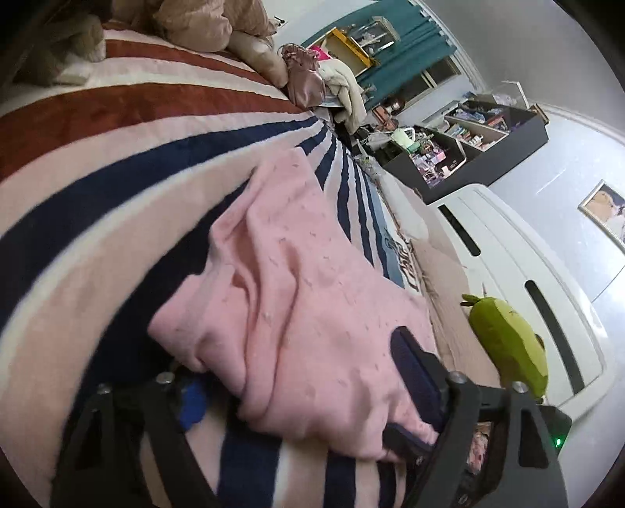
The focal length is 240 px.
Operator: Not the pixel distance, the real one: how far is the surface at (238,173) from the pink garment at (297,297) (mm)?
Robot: Approx. 150 mm.
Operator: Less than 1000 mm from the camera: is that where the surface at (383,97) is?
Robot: No.
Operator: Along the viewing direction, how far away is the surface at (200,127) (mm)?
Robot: Approx. 204 mm.
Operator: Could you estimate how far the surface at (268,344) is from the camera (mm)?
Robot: Approx. 107 mm.
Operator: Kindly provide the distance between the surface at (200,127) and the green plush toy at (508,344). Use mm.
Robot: Approx. 756 mm.
